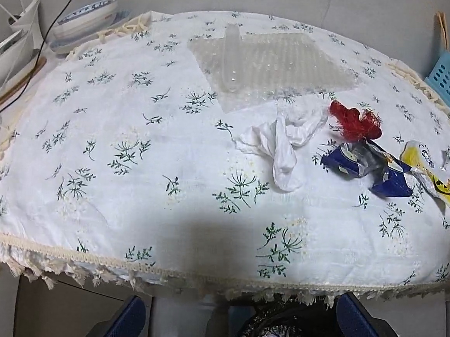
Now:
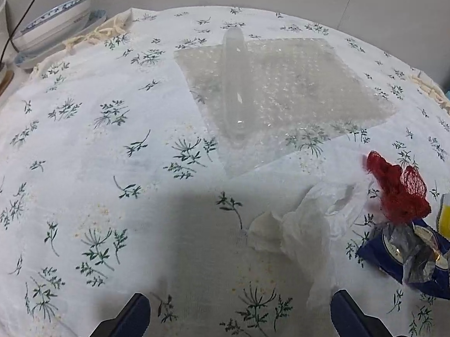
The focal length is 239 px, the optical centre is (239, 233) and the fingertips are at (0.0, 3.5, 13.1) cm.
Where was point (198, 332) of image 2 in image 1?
[195, 200]
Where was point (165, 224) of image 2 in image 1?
[178, 137]
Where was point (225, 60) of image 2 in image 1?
[224, 47]
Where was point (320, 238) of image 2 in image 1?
[285, 137]
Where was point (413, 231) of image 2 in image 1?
[367, 147]
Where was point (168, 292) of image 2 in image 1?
[176, 175]
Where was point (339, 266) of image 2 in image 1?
[307, 167]
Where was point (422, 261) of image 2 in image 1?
[381, 172]
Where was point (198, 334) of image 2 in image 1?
[195, 201]
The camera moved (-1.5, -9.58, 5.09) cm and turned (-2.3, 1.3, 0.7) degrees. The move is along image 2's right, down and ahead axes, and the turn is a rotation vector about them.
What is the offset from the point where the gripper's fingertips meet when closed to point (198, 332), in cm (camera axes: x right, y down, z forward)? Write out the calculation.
Same point in image 1: (195, 200)
Lens distortion: small
With the camera's turn undone = (195, 200) rotated by (2.3, -1.3, -0.7) degrees = (189, 191)
Disparity in y = 191 - 332 = -141 px
Pixels from centre = 191 - 233 = -42 px
Depth = (focal length * move down - pixels from centre * move ahead) / disparity = (239 * (-9.58) - (-42) * 5.09) / (-141) = (-2289.62 - (-213.78)) / (-141) = -2075.84 / (-141) = 14.7 cm
Right of the camera ~ -2.7 cm
Down from the camera ~ 6.6 cm
Offset = (right, down, depth) - fingertips = (-2.7, 6.6, 14.7) - (0.0, 3.5, 13.1) = (-2.7, 3.1, 1.6) cm
Between the fingers? no
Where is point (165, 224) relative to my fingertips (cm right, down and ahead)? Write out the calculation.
Same point in image 1: (178, 137)
Lens distortion: too large to triangulate
Depth by eye ~ 15.8 cm
Right of the camera ~ -5.1 cm
Down from the camera ~ -0.6 cm
Offset = (right, down, depth) - fingertips = (-5.1, -0.6, 15.8) - (0.0, 3.5, 13.1) = (-5.1, -4.1, 2.7) cm
Between the fingers? no
